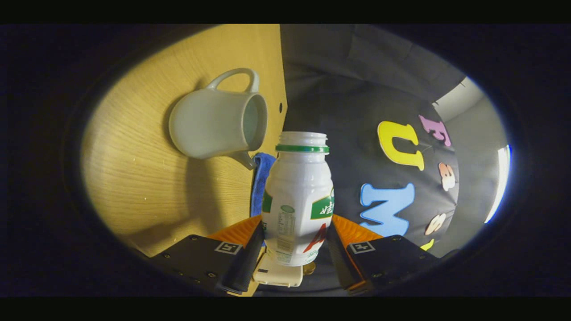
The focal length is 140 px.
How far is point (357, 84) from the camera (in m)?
0.435
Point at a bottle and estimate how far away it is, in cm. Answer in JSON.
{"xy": [298, 202], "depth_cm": 9.1}
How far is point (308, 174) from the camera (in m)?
0.092
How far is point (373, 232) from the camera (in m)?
0.083
